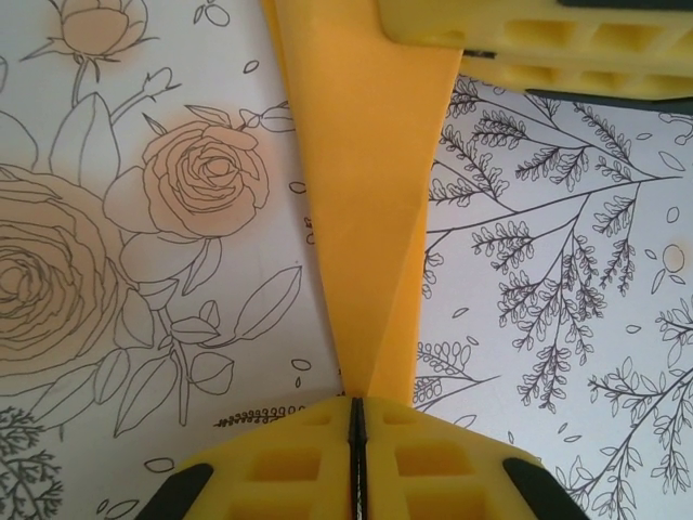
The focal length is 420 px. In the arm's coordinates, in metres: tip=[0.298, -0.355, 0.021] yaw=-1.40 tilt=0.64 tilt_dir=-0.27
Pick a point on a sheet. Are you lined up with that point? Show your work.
Sheet: pixel (165, 330)
Where the gripper would land if lowered vertically: (352, 410)
Gap right in the image: about -0.040 m
Gap up in the image: about 0.019 m
Image right, in the arm's axes = (cos(yaw), sin(yaw)) = (cos(-1.40), sin(-1.40)) = (0.170, -0.985)
Image up, in the arm's axes = (-sin(yaw), cos(yaw)) = (0.985, 0.170)
Move = gap right * image right + gap up * image up = -0.040 * (0.170, -0.985) + 0.019 * (0.985, 0.170) = (0.012, 0.043) m
New position = tip + move = (0.298, -0.355) + (0.012, 0.043) = (0.310, -0.312) m
Length of the move = sqrt(0.012^2 + 0.043^2) = 0.045 m
Lined up (within 0.02 m)? 0.045 >= 0.02, so no
